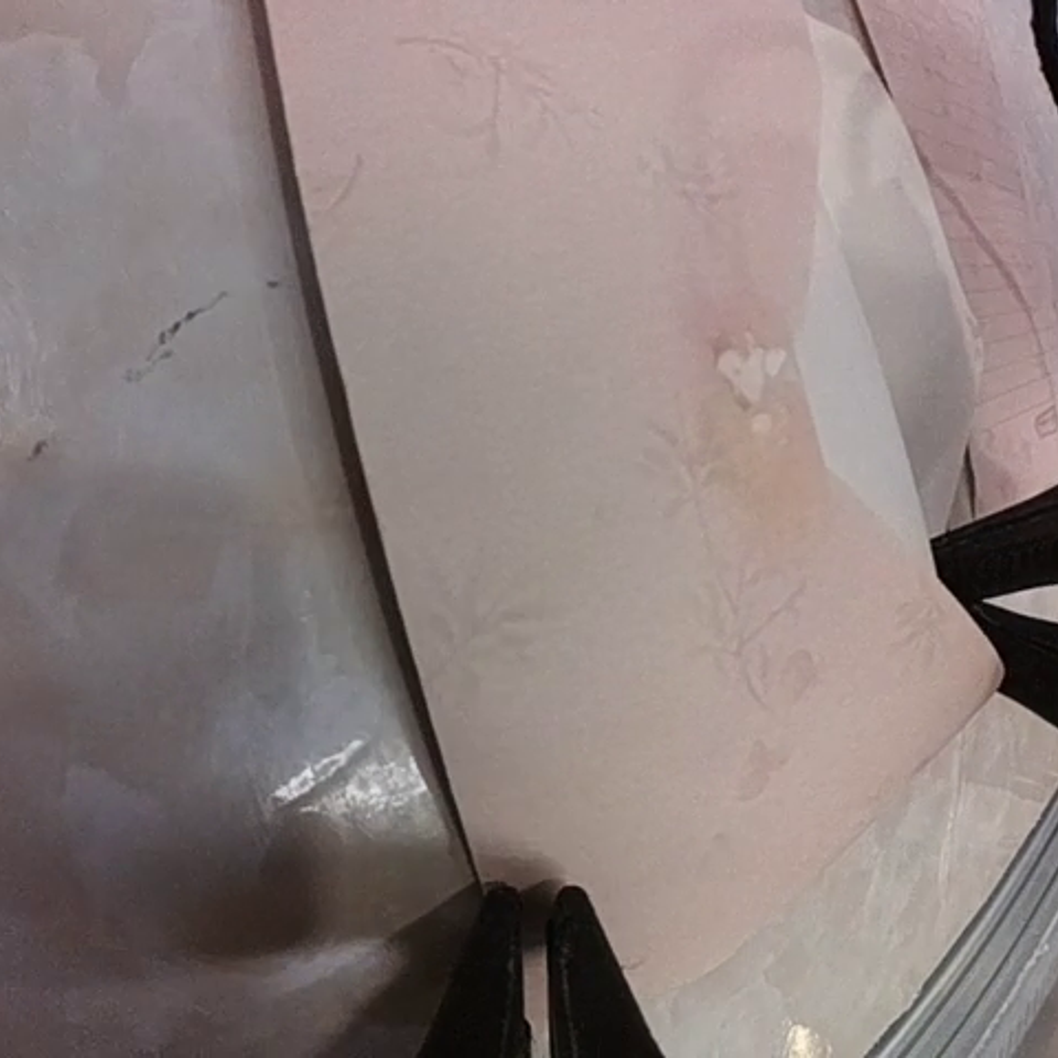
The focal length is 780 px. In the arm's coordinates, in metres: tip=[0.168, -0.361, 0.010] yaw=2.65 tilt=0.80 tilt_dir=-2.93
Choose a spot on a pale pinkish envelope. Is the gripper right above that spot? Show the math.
Pale pinkish envelope: pixel (688, 662)
Going straight down, the gripper lands at: (517, 905)
Error right in the image ≈ 0.034 m
Error up in the image ≈ 0.031 m
Image right, in the arm's axes = (cos(yaw), sin(yaw)) = (cos(2.65), sin(2.65)) = (-0.882, 0.472)
Image up, in the arm's axes = (-sin(yaw), cos(yaw)) = (-0.472, -0.882)
Move = error right * image right + error up * image up = 0.034 * (-0.882, 0.472) + 0.031 * (-0.472, -0.882) = (-0.045, -0.011) m
New position = tip + move = (0.168, -0.361) + (-0.045, -0.011) = (0.123, -0.372) m
Length of the move = sqrt((-0.045)^2 + (-0.011)^2) = 0.046 m
Lined up (within 0.02 m)? 0.046 >= 0.02, so no
